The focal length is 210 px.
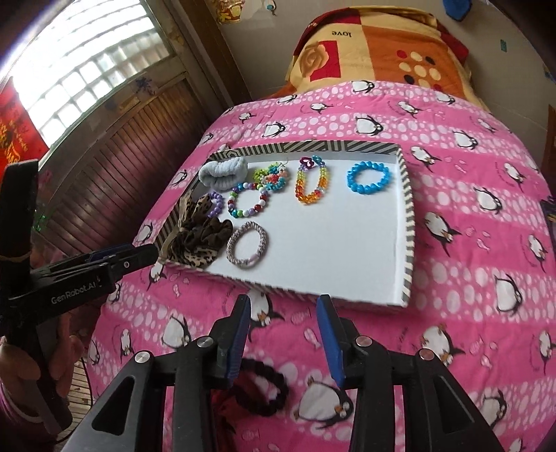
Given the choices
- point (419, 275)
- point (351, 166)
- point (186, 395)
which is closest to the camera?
point (186, 395)

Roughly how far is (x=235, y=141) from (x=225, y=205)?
0.633 ft

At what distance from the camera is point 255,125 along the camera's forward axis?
1.420 ft

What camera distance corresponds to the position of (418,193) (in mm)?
236

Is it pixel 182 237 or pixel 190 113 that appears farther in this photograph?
pixel 190 113

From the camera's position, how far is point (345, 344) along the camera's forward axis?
74 millimetres

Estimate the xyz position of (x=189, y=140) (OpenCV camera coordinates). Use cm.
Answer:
(-30.3, -35.4, 60.6)

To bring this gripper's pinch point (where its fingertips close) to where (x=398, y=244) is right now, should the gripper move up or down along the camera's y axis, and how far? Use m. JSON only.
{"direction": "up", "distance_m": 0.039}

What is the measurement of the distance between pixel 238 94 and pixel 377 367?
0.927 metres

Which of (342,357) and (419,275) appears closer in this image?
(342,357)

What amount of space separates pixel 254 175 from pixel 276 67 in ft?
2.032

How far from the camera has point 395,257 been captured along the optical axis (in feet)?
0.674

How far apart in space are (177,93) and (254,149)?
450 mm

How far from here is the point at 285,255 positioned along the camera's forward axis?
0.813ft

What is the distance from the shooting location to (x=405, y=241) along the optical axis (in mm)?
194

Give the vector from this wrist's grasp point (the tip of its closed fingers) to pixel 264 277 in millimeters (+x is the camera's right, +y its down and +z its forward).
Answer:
(-19, -2, 112)

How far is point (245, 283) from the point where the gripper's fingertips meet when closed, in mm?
90

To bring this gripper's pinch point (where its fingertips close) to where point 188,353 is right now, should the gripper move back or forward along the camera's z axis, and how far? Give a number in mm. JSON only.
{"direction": "back", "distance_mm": 60}

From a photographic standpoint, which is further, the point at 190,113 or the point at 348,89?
the point at 190,113

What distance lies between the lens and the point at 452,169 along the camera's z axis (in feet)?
0.771

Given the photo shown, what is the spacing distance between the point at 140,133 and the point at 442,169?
68.4 centimetres

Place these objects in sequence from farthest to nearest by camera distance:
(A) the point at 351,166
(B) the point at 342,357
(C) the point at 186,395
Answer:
1. (A) the point at 351,166
2. (B) the point at 342,357
3. (C) the point at 186,395

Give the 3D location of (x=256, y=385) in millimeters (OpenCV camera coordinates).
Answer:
(-23, 137, 179)

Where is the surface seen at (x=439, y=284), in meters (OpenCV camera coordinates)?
(0.165, 0.039, 0.174)

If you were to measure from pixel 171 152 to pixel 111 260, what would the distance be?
576 millimetres

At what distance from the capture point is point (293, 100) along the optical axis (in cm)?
43.7

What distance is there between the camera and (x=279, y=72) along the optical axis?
61.3cm
